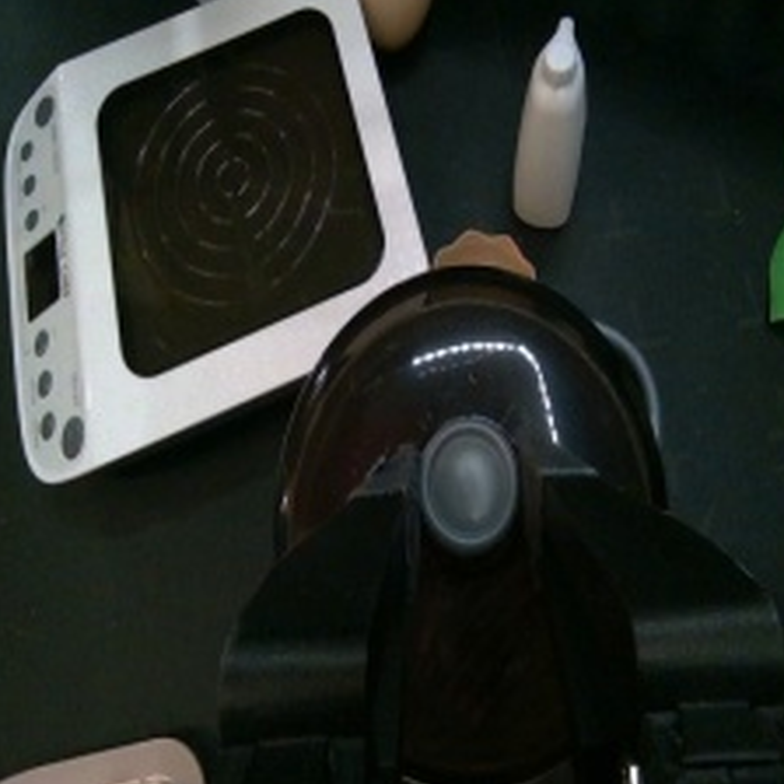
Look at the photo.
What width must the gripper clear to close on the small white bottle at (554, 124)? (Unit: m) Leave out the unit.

0.023

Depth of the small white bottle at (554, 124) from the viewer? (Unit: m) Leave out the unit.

0.205

